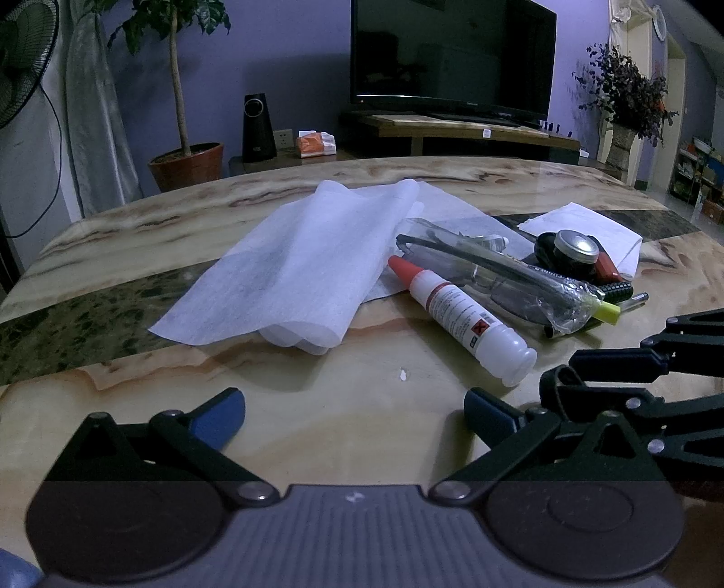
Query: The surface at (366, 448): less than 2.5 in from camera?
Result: Nope.
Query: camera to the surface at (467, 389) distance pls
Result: 6.5 in.
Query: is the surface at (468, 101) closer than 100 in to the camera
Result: Yep.
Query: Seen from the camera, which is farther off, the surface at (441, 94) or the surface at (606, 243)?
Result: The surface at (441, 94).
